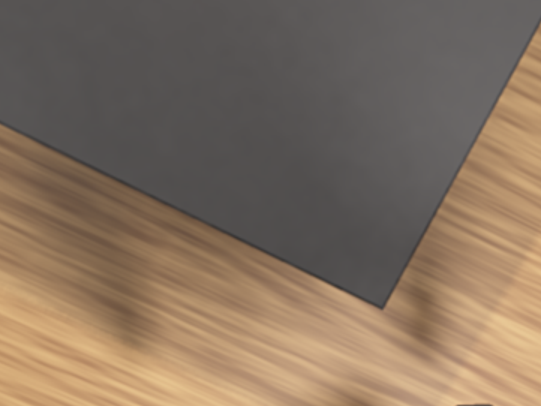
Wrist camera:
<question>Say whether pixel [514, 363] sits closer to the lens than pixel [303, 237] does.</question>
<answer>no</answer>
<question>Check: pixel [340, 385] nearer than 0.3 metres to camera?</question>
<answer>yes</answer>
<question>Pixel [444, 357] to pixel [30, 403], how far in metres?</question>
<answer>0.106 metres</answer>
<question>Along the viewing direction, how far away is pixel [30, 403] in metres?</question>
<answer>0.165 metres</answer>
